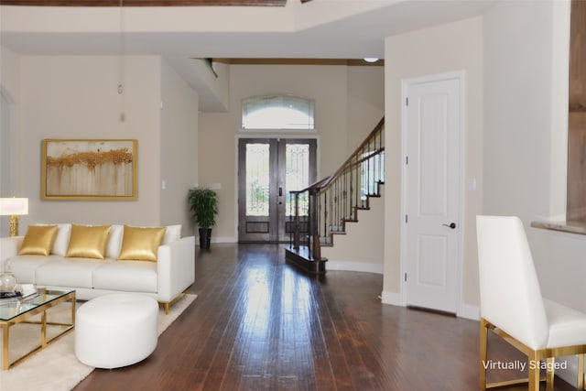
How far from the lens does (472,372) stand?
9.86 feet

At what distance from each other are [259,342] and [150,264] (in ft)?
5.51

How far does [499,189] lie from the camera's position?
3.93m

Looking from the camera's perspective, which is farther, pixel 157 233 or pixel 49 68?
pixel 49 68

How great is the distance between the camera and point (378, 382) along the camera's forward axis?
281cm

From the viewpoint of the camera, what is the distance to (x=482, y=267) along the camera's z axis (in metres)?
2.71

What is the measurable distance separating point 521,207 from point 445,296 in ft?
4.52

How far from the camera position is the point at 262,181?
9.86m

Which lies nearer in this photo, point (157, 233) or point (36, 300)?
point (36, 300)

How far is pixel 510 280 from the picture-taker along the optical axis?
7.70 feet

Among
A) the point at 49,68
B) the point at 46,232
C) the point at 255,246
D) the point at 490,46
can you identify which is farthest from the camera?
the point at 255,246

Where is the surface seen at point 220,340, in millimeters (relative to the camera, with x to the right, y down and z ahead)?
(-614, 1219, 3557)

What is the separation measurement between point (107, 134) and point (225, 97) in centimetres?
400

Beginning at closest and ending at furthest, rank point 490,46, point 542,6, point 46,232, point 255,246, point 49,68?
point 542,6 < point 490,46 < point 46,232 < point 49,68 < point 255,246

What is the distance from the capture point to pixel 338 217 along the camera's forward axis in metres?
8.27

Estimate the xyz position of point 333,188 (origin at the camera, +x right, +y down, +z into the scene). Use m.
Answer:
(0.83, -0.15, 8.62)

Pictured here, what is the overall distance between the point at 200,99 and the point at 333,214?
12.2ft

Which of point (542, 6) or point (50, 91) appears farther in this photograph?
point (50, 91)

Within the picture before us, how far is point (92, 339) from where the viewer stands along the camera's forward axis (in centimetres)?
290

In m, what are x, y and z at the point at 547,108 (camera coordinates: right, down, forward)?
(1.93, -0.66, 3.21)

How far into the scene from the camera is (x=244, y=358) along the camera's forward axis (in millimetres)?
3174

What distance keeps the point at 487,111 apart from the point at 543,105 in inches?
35.4

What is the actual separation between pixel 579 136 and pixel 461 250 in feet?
5.64
